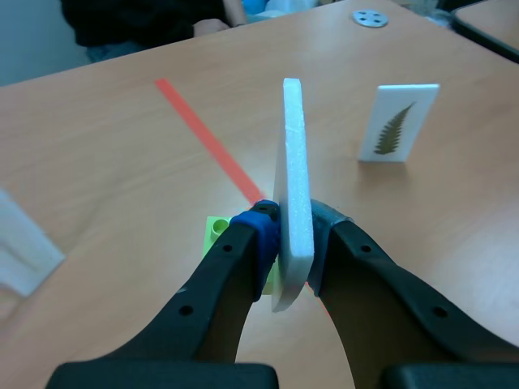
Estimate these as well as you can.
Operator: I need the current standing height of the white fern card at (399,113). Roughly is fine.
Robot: I'd say 99 mm.
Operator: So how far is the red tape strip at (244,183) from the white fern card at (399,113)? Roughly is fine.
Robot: The distance is about 196 mm.
